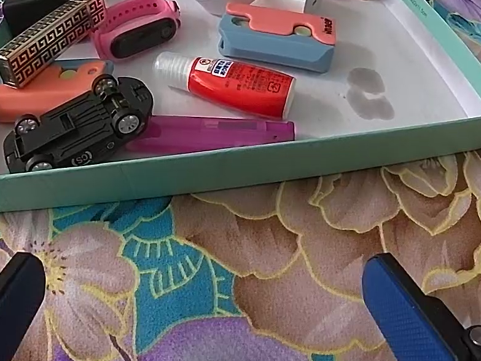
<question>If a laser dot intended for the toy car fell on the purple bar, would the dot be off to the left or right of where it should be?</question>
<answer>Right</answer>
<question>Measuring horizontal pixel position from the image's left edge, is the toy car nearer to that edge than the purple bar?</question>
<answer>Yes</answer>
<question>If the glue bottle at (234,83) started tipping sideways toward the harmonica, which side of the glue bottle at (234,83), right or left as the camera sees it, would need a brace?</question>
<answer>Left</answer>
<question>Drag the orange case at (43,93) horizontally toward the nearest side edge of the frame. Which of its sides is at the back, left or right?</question>
<answer>Right</answer>
